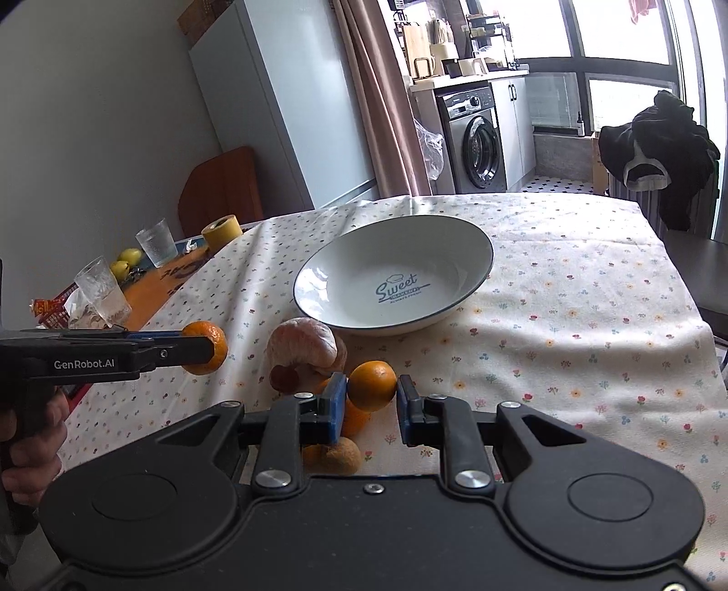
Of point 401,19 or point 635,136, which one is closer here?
point 635,136

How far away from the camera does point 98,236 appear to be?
1.021m

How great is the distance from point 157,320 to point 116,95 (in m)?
1.201

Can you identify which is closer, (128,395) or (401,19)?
(128,395)

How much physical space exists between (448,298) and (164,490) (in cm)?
29.9

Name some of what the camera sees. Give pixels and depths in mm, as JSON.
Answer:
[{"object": "floral cloth", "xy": [569, 296], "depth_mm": 285}, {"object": "peeled pale citrus", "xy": [303, 343], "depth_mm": 274}, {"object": "plate", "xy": [464, 241], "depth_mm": 360}, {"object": "yellow tape roll", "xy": [222, 230], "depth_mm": 627}]

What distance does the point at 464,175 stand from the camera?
5.727ft

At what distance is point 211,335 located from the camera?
0.206m

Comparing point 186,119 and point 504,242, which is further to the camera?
point 186,119

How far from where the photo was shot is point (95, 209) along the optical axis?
0.985 metres

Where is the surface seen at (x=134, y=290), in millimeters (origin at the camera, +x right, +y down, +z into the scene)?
(-550, -21, 640)

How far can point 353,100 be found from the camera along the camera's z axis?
115.0 cm

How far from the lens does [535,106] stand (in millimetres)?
2257

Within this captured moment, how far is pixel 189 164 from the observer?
4.111ft

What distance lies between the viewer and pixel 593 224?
1.218 feet

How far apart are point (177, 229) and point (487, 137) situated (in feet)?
5.838

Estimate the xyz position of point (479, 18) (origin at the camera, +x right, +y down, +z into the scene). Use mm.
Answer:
(864, -2296, 1951)

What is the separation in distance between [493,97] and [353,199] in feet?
4.340
